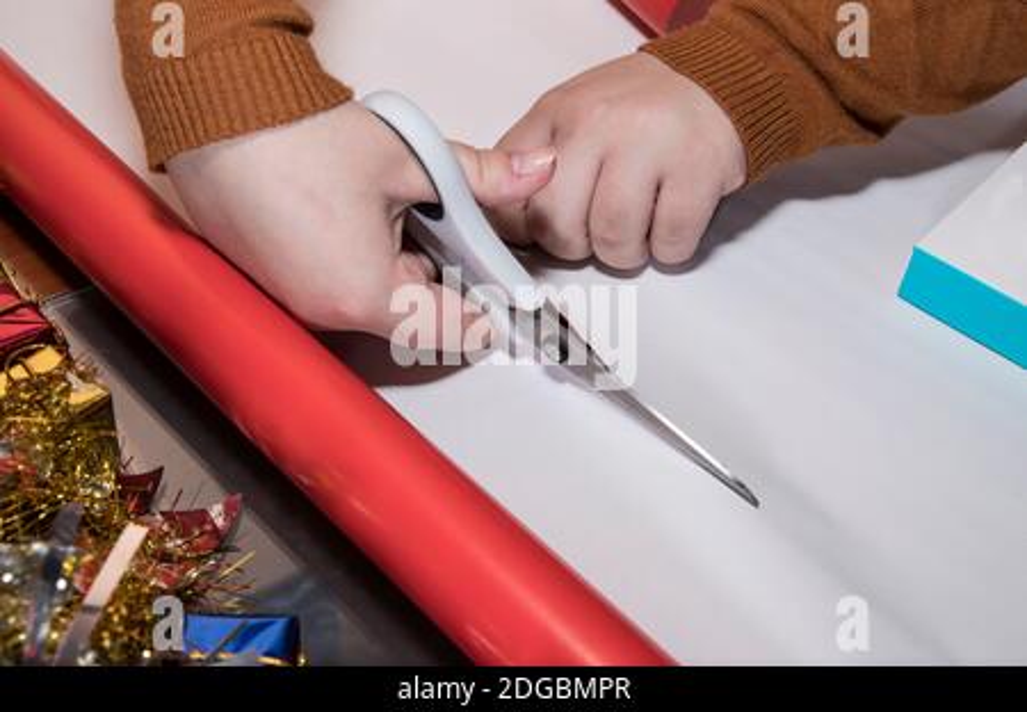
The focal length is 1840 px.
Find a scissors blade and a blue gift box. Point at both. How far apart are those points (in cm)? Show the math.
Scissors blade: at (621, 393), depth ~ 70.1 cm
Blue gift box: at (243, 637), depth ~ 62.6 cm
Offset across the image ~ 15.6 cm
Depth offset = 70.1 - 62.6 = 7.5 cm
Distance = sqrt(offset across the image**2 + depth offset**2) = sqrt(15.6**2 + 7.5**2) = 17.3 cm
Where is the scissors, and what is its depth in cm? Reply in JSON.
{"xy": [505, 274], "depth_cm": 67.8}
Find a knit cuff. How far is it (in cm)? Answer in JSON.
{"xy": [231, 92], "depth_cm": 65.8}
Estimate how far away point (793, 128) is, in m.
0.757
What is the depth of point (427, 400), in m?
0.709
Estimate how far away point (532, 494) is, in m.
0.680
